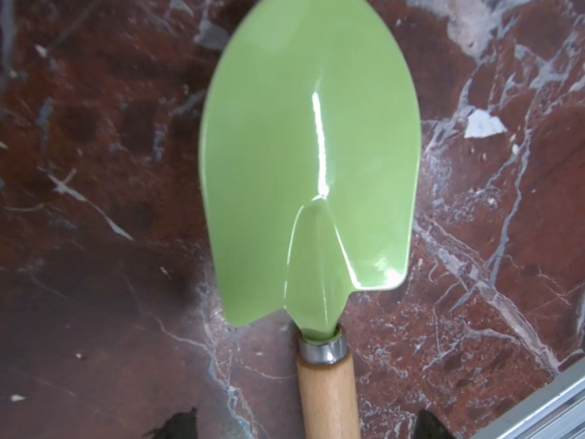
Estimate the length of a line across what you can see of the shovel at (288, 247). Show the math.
Real size ≈ 7.0 cm
Endpoints: (210, 238), (407, 261)
Size in pixels = √((407 − 210)² + (261 − 238)²) = 198 px
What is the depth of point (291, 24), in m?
0.09
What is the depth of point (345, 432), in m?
0.13
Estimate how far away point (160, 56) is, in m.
0.09
